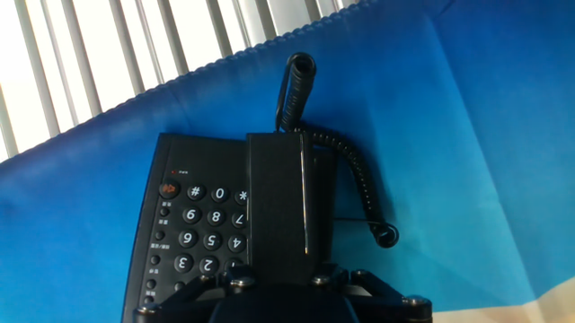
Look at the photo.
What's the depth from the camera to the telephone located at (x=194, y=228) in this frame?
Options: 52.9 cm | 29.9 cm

29.9 cm

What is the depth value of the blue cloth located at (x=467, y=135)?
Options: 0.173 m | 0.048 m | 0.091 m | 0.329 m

0.329 m

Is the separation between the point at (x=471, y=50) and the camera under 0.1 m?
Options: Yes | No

No

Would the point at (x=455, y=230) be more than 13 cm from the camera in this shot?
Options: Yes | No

Yes

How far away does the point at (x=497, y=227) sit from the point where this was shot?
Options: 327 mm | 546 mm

327 mm

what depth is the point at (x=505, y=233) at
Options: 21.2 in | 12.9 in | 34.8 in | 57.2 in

12.9 in

